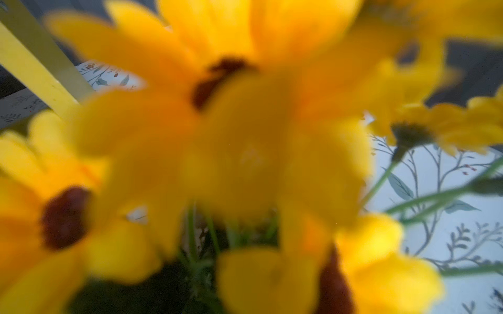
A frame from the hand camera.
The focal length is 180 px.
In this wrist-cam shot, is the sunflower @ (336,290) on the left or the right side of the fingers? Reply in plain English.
With the gripper as reference, the sunflower @ (336,290) sits to the right.

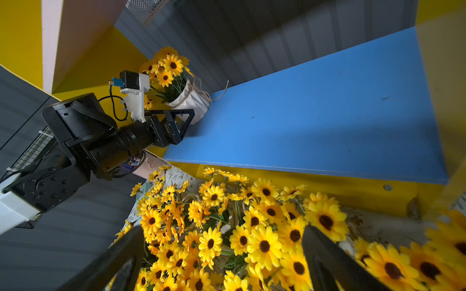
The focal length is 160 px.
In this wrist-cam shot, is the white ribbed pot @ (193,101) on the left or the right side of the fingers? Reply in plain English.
With the gripper as reference, the white ribbed pot @ (193,101) sits to the left.

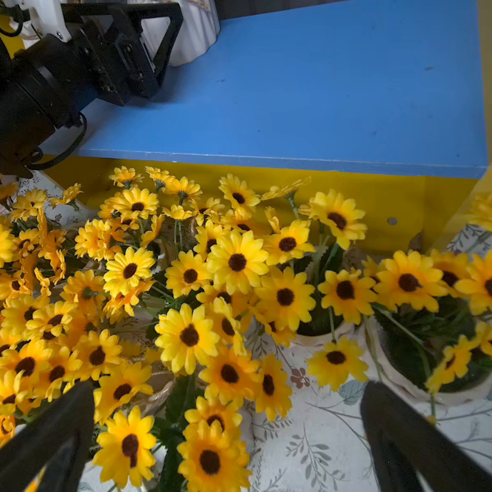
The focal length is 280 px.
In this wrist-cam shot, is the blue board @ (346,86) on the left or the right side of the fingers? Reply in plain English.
With the gripper as reference, the blue board @ (346,86) sits to the right.

